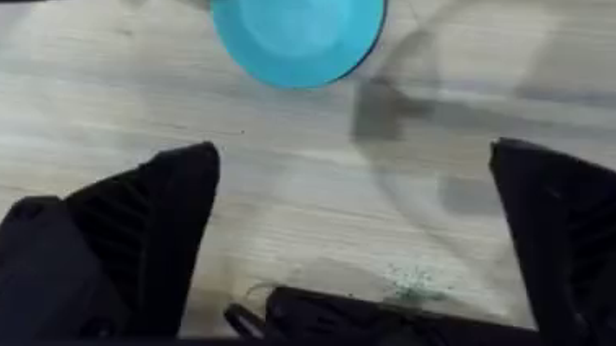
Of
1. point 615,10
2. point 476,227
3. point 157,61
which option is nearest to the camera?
point 615,10

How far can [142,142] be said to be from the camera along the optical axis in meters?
0.440

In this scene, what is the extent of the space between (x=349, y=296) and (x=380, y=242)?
0.047 m

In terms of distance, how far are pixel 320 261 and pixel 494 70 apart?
0.178 meters

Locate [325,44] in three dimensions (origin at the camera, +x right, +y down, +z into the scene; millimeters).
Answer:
(11, -83, 381)

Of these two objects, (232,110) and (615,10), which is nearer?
(615,10)

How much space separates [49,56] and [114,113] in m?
0.064

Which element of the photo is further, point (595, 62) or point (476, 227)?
point (476, 227)

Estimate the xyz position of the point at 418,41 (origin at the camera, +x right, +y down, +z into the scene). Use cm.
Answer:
(7.0, -8.3, 37.0)

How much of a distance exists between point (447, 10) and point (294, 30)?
3.91 inches

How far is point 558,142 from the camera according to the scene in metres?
0.364

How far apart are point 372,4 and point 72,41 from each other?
220mm

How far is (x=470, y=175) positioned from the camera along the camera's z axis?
38.4 cm

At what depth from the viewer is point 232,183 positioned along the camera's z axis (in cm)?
43.0

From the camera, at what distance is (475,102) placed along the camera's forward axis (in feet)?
1.216

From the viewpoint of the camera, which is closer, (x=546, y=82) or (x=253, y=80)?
(x=546, y=82)

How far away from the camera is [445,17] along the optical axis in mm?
361

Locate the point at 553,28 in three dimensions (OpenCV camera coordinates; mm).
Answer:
(149, -87, 347)

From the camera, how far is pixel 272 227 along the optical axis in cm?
43.1

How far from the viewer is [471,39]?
361 mm

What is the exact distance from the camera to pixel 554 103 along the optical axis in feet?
1.175

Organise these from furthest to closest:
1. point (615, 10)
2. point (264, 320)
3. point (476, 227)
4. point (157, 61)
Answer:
point (264, 320)
point (157, 61)
point (476, 227)
point (615, 10)

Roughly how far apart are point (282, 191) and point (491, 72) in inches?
6.42
